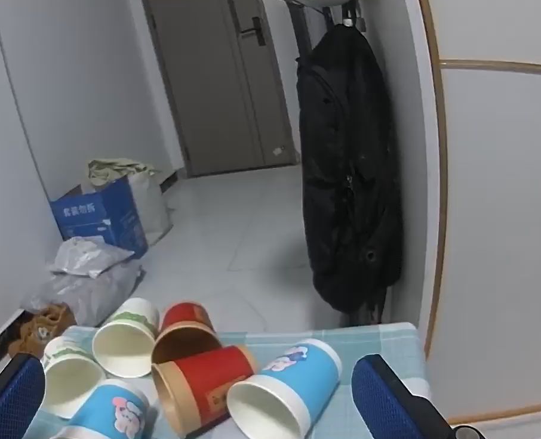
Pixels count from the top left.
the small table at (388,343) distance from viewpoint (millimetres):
339
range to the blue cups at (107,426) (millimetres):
215
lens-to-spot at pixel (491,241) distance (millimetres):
376
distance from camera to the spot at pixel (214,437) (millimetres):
263
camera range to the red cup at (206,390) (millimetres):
257
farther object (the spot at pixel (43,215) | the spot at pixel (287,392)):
spot at pixel (43,215)
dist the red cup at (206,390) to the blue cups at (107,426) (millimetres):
81
